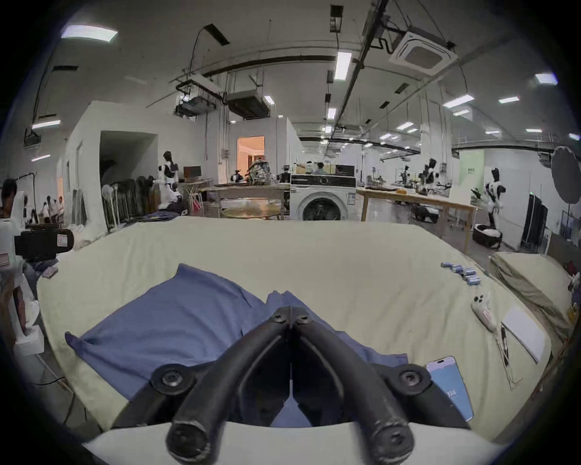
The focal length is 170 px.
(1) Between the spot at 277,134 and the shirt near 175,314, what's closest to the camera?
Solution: The shirt near 175,314
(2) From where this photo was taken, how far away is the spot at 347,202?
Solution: 1.45m
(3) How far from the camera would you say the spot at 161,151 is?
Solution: 3.73m
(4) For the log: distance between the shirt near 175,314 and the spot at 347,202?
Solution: 1.44m
